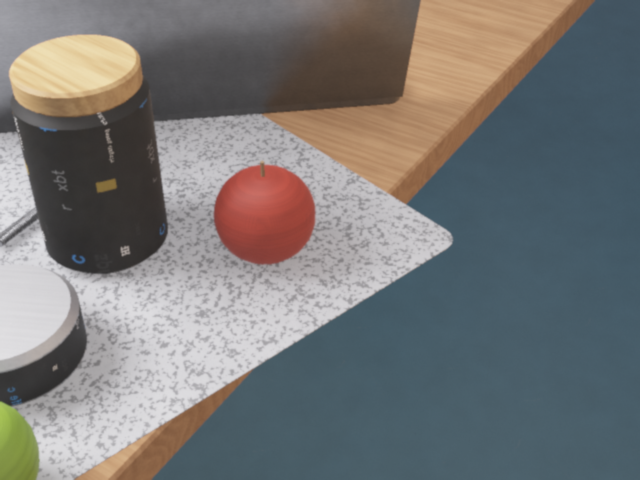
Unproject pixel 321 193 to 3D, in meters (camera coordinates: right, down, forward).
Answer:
(0.001, -0.032, 0.641)

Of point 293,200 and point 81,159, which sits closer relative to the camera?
point 81,159

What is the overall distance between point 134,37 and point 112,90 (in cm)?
14.5

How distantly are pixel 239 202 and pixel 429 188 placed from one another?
1271 mm

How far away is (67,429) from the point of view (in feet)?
1.575

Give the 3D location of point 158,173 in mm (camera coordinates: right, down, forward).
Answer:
(-98, -40, 565)

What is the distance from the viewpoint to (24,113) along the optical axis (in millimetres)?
511

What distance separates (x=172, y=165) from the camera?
2.192 feet

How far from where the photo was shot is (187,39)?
2.111 feet

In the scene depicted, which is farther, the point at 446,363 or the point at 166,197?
the point at 446,363

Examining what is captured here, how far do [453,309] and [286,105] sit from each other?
2.849ft

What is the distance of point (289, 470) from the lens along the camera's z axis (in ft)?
4.181

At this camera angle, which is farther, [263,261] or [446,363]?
[446,363]

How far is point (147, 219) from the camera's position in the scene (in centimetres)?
56.3

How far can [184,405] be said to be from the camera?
0.492m

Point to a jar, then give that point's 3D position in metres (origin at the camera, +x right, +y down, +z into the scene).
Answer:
(90, 152), at (-0.127, -0.048, 0.513)

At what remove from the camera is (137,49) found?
645 millimetres

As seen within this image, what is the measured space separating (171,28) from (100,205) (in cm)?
15.9
